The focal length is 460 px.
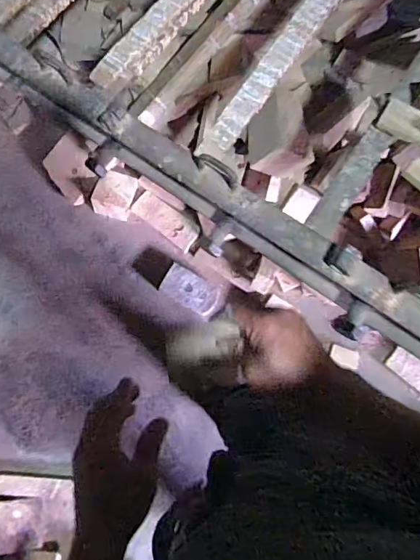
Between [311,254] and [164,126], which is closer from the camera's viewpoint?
[311,254]

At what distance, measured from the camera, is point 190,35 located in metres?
1.33

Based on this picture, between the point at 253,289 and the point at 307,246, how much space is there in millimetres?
739

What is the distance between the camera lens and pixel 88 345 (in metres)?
1.52

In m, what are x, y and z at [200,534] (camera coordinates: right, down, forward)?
(-0.012, 0.267, 0.540)

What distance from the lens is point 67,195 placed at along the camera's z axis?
1.55 meters

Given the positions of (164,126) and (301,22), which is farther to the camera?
(164,126)

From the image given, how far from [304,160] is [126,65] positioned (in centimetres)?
62.1

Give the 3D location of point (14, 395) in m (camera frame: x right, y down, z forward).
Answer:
(-0.613, 0.346, 1.478)

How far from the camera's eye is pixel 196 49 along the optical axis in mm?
1342

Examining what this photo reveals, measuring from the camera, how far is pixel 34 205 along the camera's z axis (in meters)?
1.57

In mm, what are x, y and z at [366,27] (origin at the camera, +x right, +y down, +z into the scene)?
(514, -840, 1443)

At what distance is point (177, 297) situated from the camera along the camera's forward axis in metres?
1.50

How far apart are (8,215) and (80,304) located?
412mm

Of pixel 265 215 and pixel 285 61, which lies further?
pixel 285 61

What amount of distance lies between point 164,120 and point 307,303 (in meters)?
0.75

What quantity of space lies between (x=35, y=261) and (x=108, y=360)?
417mm

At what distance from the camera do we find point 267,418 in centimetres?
52.8

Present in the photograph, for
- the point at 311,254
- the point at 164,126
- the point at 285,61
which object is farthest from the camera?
the point at 164,126

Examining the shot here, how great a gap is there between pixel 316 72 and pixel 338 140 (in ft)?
0.93

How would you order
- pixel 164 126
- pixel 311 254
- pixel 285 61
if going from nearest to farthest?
pixel 311 254
pixel 285 61
pixel 164 126

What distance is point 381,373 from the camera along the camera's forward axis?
4.834ft

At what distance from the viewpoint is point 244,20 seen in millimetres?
1309
